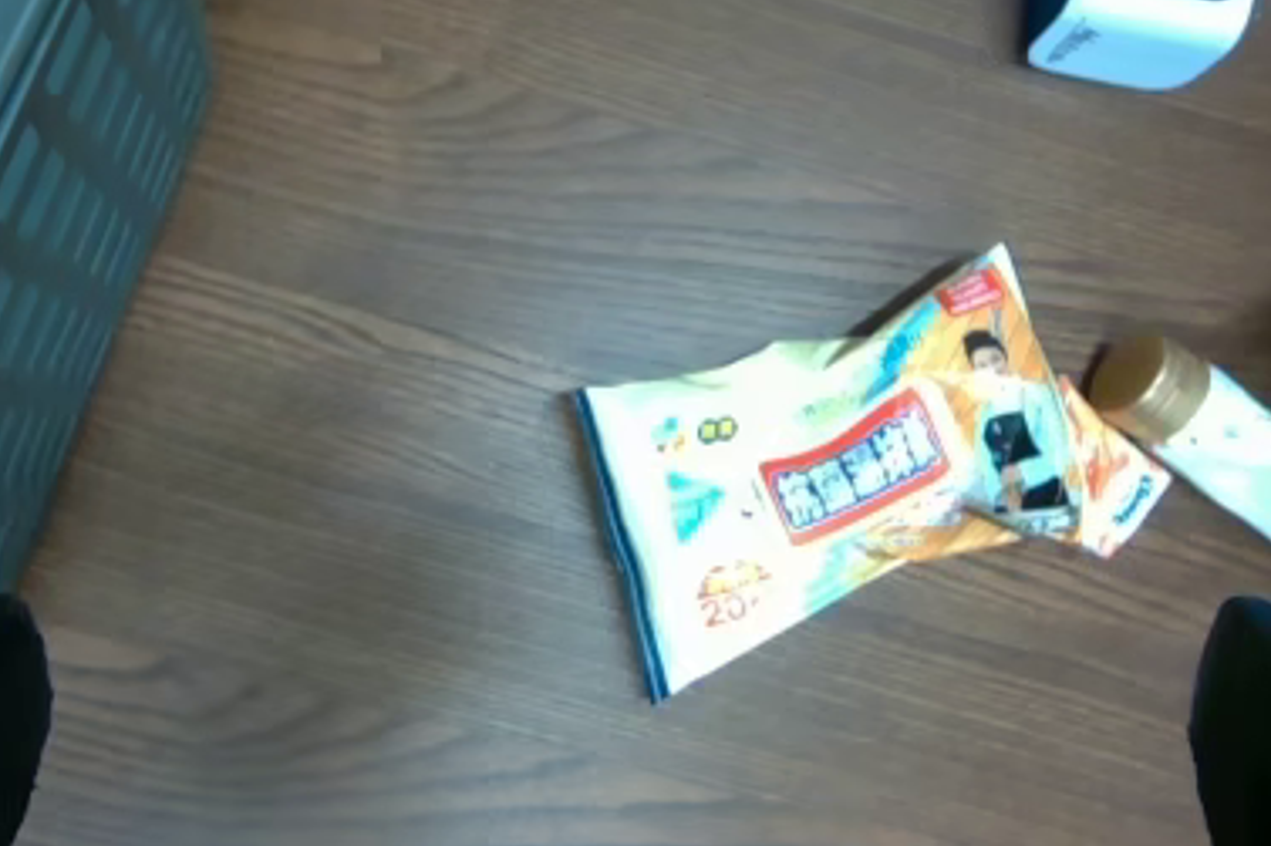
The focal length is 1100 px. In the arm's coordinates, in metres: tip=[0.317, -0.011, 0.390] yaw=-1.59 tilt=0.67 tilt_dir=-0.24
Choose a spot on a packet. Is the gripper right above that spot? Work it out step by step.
Packet: pixel (834, 460)
Going straight down, the gripper lands at: (443, 523)
Error right in the picture ≈ 0.163 m
Error up in the picture ≈ 0.028 m
Picture right, in the arm's axes = (cos(yaw), sin(yaw)) = (cos(-1.59), sin(-1.59)) = (-0.019, -1.000)
Picture up, in the arm's axes = (-sin(yaw), cos(yaw)) = (1.000, -0.019)
Move = error right × picture right + error up × picture up = 0.163 × (-0.019, -1.000) + 0.028 × (1.000, -0.019) = (0.025, -0.164) m
Target = tip + move = (0.317, -0.011) + (0.025, -0.164) = (0.342, -0.175) m
Length of the move = √(0.025² + (-0.164)²) = 0.166 m
Lined up (within 0.02 m)? 0.166 ≥ 0.02, so no
